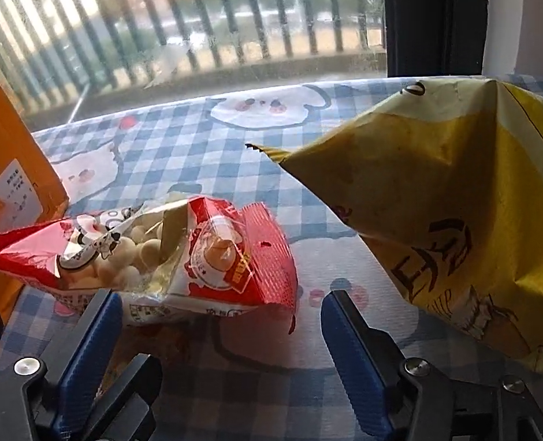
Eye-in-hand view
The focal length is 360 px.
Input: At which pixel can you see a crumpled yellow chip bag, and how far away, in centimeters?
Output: column 512, row 242, 7.2 cm
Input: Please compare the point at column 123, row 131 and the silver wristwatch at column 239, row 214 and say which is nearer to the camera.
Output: Not in frame.
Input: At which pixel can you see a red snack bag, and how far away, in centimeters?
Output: column 164, row 265, 13.8 cm
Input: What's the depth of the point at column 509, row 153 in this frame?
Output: 7.3 cm.
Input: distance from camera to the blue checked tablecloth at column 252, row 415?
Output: 13.5 cm.
